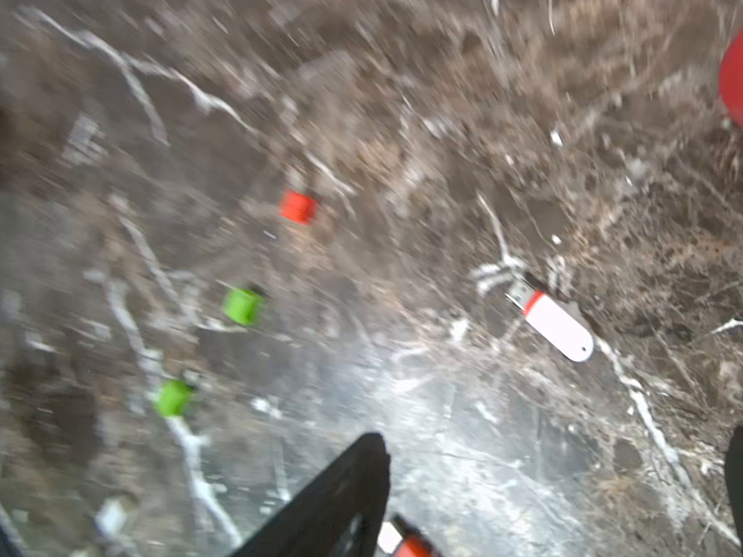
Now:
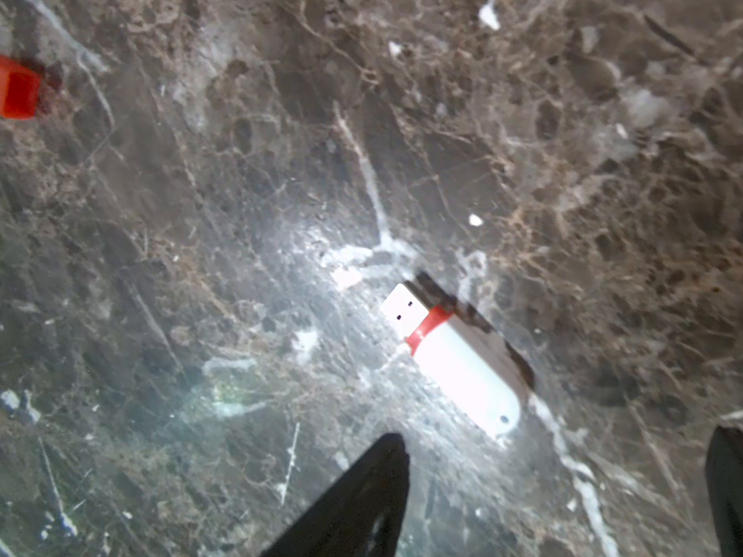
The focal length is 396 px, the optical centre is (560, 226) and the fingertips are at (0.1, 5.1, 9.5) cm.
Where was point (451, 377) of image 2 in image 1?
[550, 327]
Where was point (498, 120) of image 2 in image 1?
[565, 185]
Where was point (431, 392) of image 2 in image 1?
[537, 348]
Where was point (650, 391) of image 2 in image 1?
[667, 323]
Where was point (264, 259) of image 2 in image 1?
[436, 282]
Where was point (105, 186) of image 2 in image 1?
[343, 255]
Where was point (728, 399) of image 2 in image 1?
[713, 320]
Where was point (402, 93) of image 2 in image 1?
[514, 180]
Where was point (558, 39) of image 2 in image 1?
[591, 143]
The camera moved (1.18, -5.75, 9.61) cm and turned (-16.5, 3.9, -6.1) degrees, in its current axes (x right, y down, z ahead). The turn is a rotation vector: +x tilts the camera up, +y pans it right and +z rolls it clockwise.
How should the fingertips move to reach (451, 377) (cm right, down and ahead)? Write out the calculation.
In image 1: (550, 327)
Lens distortion: small
Without the rotation = (550, 327) rotated by (16.5, -3.9, 6.1) degrees = (519, 208)
Parallax in y = 208 - 377 = -169 px
Pixels from centre = 208 - 226 = -18 px
Depth = (focal length * move down - pixels from centre * move ahead) / parallax = (396 * (-5.75) - (-18) * 9.61) / (-169) = (-2277 - (-172.98)) / (-169) = -2104.02 / (-169) = 12.4 cm
Right of the camera ~ -3.4 cm
Down from the camera ~ 4.4 cm
Offset = (right, down, depth) - fingertips = (-3.4, 4.4, 12.4) - (0.1, 5.1, 9.5) = (-3.5, -0.7, 2.9) cm
Between the fingers? no
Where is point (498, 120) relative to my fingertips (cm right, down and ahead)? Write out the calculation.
In image 1: (565, 185)
Lens distortion: small
Without the rotation = (565, 185) rotated by (16.5, -3.9, 6.1) degrees = (548, 62)
Parallax in y = 62 - 120 = -58 px
Pixels from centre = 62 - 226 = -164 px
Depth = (focal length * move down - pixels from centre * move ahead) / parallax = (396 * (-5.75) - (-164) * 9.61) / (-58) = (-2277 - (-1576.04)) / (-58) = -700.96 / (-58) = 12.1 cm
Right of the camera ~ -1.9 cm
Down from the camera ~ -3.0 cm
Offset = (right, down, depth) - fingertips = (-1.9, -3.0, 12.1) - (0.1, 5.1, 9.5) = (-2.0, -8.1, 2.6) cm
Between the fingers? no
